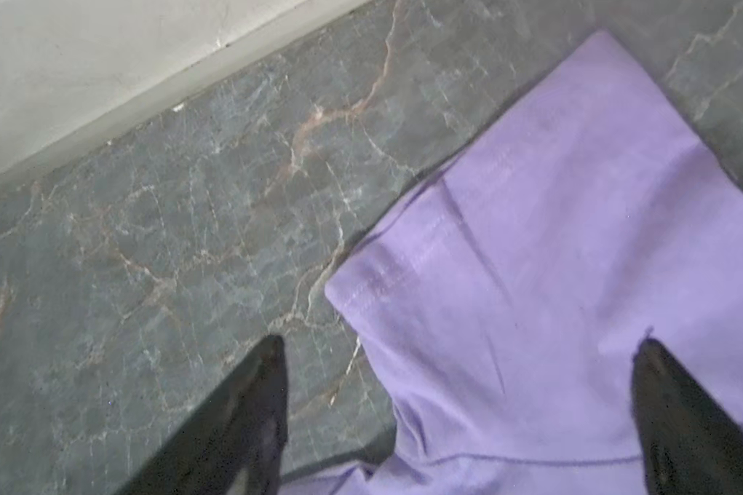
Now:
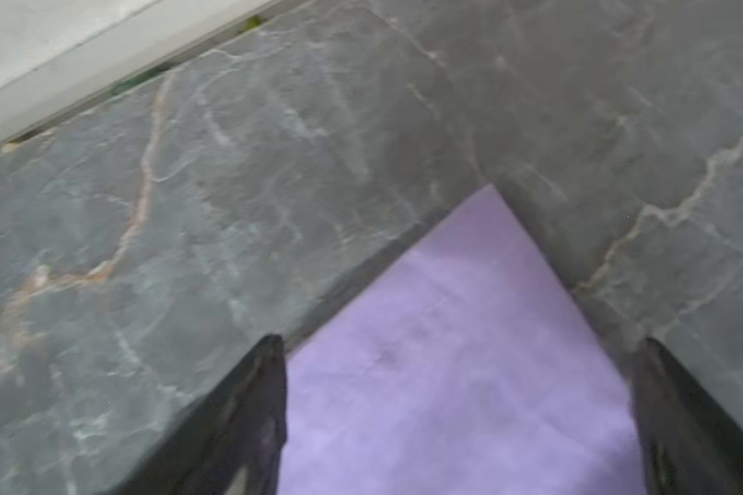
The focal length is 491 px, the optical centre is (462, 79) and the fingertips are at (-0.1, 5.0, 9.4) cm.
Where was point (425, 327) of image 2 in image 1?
[566, 109]
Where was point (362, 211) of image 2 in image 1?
[525, 55]
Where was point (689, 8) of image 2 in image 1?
out of view
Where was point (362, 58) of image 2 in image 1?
out of view
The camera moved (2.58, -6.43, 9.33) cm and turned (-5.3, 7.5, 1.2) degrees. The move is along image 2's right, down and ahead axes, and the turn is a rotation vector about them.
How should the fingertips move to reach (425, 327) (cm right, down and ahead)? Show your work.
In image 1: (566, 109)
Lens distortion: small
Without the rotation = (566, 109) rotated by (5.3, -7.5, -1.2) degrees = (500, 62)
Parallax in y = 62 - 327 = -265 px
Pixels from centre = 62 - 79 = -17 px
Depth = (focal length * move down - pixels from centre * move ahead) / parallax = (491 * (-6.43) - (-17) * 9.33) / (-265) = (-3157.13 - (-158.61)) / (-265) = -2998.52 / (-265) = 11.3 cm
Right of the camera: about -0.8 cm
Down from the camera: about 5.4 cm
From the fingertips = (right, down, depth) - fingertips = (-0.8, 5.4, 11.3) - (-0.1, 5.0, 9.4) = (-0.7, 0.4, 1.9) cm
Would closing now pinch that exact spot? no
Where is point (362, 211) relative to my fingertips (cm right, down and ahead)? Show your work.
In image 1: (525, 55)
Lens distortion: small
Without the rotation = (525, 55) rotated by (5.3, -7.5, -1.2) degrees = (460, 9)
Parallax in y = 9 - 211 = -202 px
Pixels from centre = 9 - 79 = -70 px
Depth = (focal length * move down - pixels from centre * move ahead) / parallax = (491 * (-6.43) - (-70) * 9.33) / (-202) = (-3157.13 - (-653.1)) / (-202) = -2504.03 / (-202) = 12.4 cm
Right of the camera: about -2.5 cm
Down from the camera: about 3.1 cm
From the fingertips = (right, down, depth) - fingertips = (-2.5, 3.1, 12.4) - (-0.1, 5.0, 9.4) = (-2.4, -1.9, 3.0) cm
Would closing now pinch that exact spot? no
